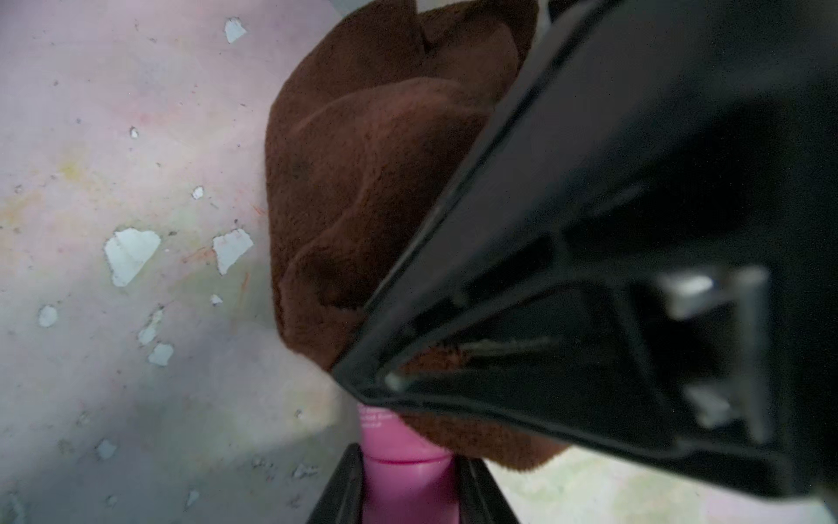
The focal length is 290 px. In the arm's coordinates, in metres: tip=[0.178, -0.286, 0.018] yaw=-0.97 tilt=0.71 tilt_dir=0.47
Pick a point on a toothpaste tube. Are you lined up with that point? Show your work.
Toothpaste tube: pixel (406, 481)
Going straight down, the gripper lands at: (410, 445)
Gap right in the image ≈ -0.003 m
Gap up in the image ≈ -0.006 m
Image right, in the arm's axes = (cos(yaw), sin(yaw)) = (cos(-0.97), sin(-0.97)) = (0.565, -0.825)
Image up, in the arm's axes = (-sin(yaw), cos(yaw)) = (0.825, 0.565)
Move = gap right * image right + gap up * image up = -0.003 * (0.565, -0.825) + (-0.006) * (0.825, 0.565) = (-0.007, -0.001) m
Target = tip + move = (0.178, -0.286) + (-0.007, -0.001) = (0.171, -0.287) m
Distance to move = sqrt((-0.007)^2 + (-0.001)^2) = 0.007 m
Lined up (within 0.02 m)? 0.007 < 0.02, so yes
